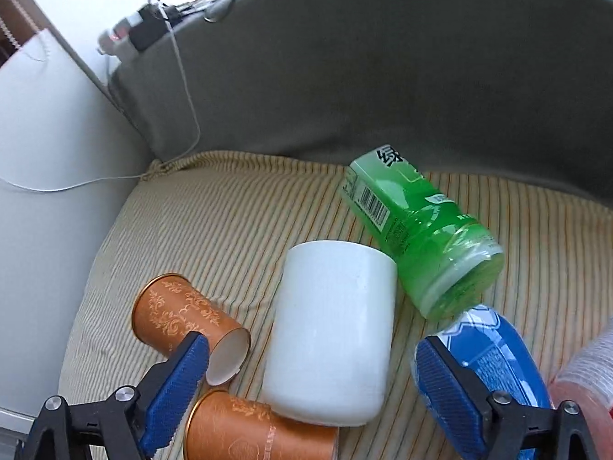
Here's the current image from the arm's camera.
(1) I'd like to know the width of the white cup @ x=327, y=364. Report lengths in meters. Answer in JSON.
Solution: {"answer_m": 0.065}
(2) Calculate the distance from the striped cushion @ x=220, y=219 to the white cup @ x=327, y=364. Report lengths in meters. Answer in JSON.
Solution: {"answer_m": 0.226}
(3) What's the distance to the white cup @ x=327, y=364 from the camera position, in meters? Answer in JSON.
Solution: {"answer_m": 0.128}
